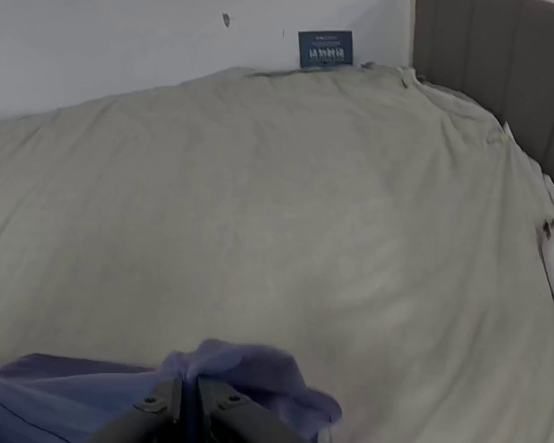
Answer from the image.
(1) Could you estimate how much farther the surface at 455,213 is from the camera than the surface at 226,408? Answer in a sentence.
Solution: The surface at 455,213 is 13.3 in farther back.
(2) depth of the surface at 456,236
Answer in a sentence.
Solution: It's 15.2 in away.
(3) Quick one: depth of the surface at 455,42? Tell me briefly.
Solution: Close to 26.6 in.
